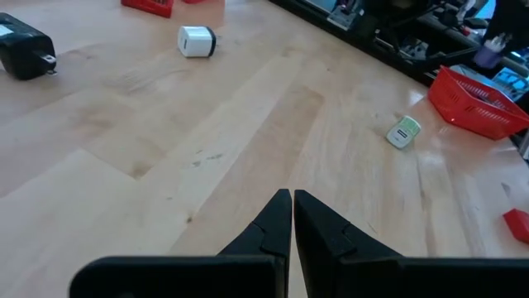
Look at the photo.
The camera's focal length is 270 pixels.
Query: To drag the white charger near (197, 38) away from the black adapter near (28, 59), should I pull it rightward in the picture?
Result: Yes.
Query: In the camera's view, should the gripper head right or left to get from the white charger near (197, 38) to the black adapter near (28, 59)?
Result: Left.
Query: If the black adapter near (28, 59) were moved to exactly where the white charger near (197, 38) is, would it look smaller in the photo?
Result: Yes.
Query: If the two objects were actually the same size, which would look smaller in the image, the black adapter near (28, 59) or the white charger near (197, 38)?
Result: The white charger.
